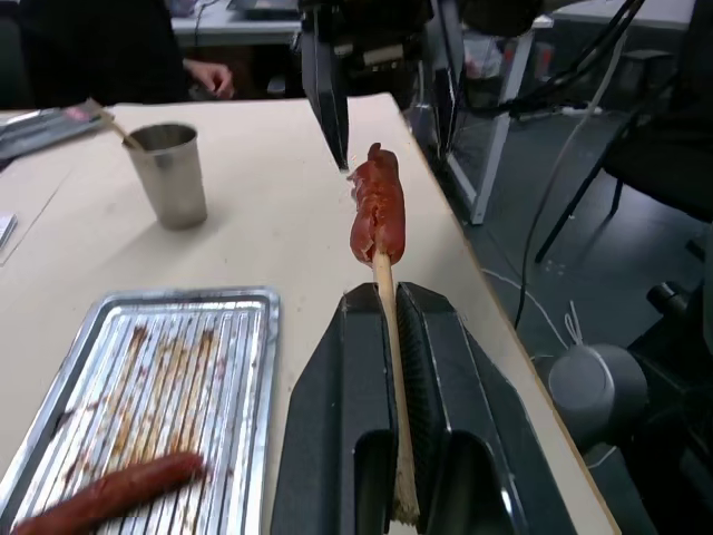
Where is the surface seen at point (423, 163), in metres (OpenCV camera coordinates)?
(0.087, -0.131, 0.528)

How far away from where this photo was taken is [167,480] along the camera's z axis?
0.223m

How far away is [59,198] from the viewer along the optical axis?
0.466m

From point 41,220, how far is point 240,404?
0.325 meters

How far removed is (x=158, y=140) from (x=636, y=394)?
487 mm

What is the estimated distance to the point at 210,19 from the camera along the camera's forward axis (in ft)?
3.348

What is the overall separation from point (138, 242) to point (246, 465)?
26.0 centimetres

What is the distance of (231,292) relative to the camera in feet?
1.104

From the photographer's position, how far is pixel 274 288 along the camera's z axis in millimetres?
357

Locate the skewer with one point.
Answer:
[397, 369]

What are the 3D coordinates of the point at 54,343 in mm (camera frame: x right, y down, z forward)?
(-214, 53, 312)

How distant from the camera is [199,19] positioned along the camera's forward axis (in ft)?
3.343

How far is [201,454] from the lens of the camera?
0.245 metres

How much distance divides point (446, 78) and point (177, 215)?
0.310 m

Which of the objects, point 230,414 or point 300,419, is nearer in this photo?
point 300,419

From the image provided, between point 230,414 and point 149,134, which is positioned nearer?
point 230,414

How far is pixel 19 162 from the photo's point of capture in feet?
1.743

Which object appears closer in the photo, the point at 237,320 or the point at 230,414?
the point at 230,414
